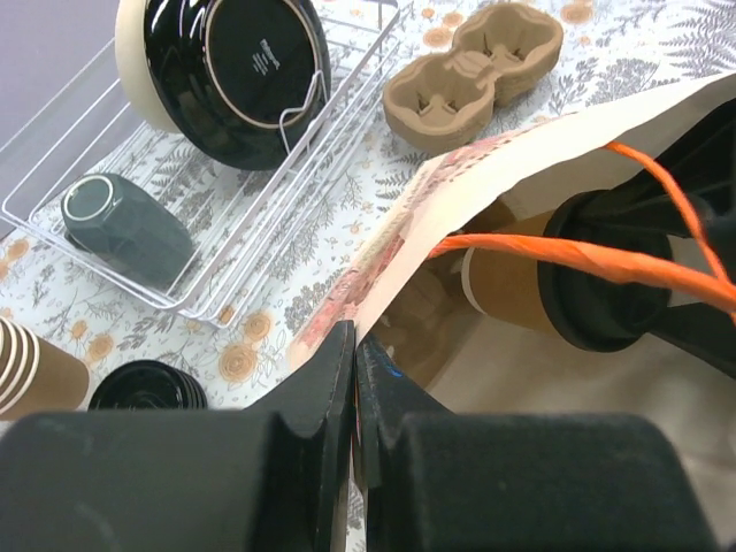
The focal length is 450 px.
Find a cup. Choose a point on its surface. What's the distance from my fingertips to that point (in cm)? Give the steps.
Where the fingertips would meet: pixel (354, 334), depth ≈ 14.9 cm
Cup: pixel (144, 384), depth ≈ 40.0 cm
Ahead = object depth − fingertip depth = 40.0 − 14.9 = 25.1 cm
Right of the fingertips ≈ -19.0 cm
Down from the fingertips ≈ 7.5 cm
Total distance = √(ahead² + right² + down²) = √(25.1² + (-19.0)² + 7.5²) = 32.4 cm
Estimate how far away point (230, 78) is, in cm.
43.2
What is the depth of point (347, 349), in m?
0.116
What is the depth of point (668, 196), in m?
0.161
